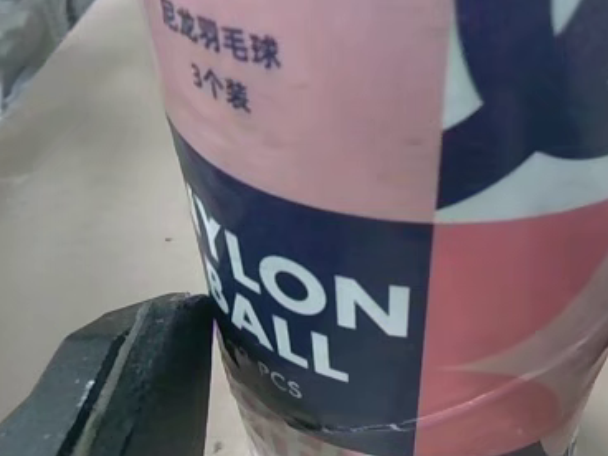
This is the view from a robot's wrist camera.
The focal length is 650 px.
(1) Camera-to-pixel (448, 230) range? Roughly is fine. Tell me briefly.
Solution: 0.06 m from the camera.
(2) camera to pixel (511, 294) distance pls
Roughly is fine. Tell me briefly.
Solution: 0.06 m, roughly.
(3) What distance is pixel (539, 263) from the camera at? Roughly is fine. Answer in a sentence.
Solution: Pixel (539, 263) sits about 0.06 m away.
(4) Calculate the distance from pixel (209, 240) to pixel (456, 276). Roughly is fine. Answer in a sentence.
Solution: I get 0.03 m.
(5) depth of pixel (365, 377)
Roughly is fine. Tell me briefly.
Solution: Estimated at 0.07 m.
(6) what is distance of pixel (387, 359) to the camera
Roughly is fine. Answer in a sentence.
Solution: That's 0.07 m.
